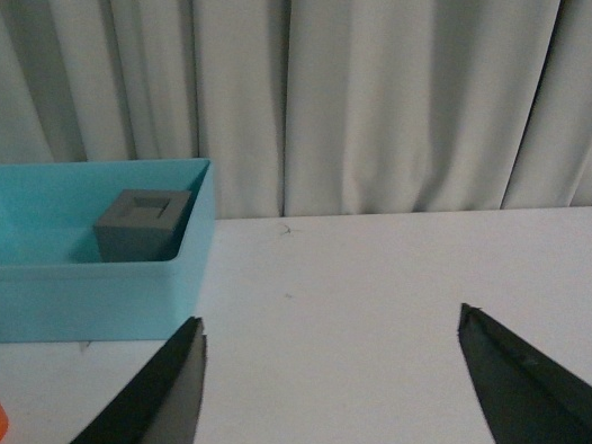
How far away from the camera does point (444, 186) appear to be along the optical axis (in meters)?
0.651

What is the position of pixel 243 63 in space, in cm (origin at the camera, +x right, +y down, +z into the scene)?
(-6.3, -18.8, 53.0)

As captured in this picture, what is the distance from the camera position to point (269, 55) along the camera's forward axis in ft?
1.753

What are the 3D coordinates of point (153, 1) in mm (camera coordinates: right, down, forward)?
(-154, -238, 474)

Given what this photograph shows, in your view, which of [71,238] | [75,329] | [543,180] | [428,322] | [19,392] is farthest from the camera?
[543,180]

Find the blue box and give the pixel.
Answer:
(51, 304)

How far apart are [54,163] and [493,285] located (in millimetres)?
569

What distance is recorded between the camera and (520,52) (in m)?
0.534

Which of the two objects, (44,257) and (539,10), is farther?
(44,257)

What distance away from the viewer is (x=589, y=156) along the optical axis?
63.5 cm

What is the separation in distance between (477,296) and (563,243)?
0.183 m

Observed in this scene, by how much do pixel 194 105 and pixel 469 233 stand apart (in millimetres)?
408

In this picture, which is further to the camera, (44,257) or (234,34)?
(44,257)

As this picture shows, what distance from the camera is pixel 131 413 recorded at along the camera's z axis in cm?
6.9

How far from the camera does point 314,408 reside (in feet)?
1.274

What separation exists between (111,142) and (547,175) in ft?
1.975

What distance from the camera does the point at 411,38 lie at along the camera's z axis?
0.536 meters

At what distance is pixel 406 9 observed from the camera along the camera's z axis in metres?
0.516
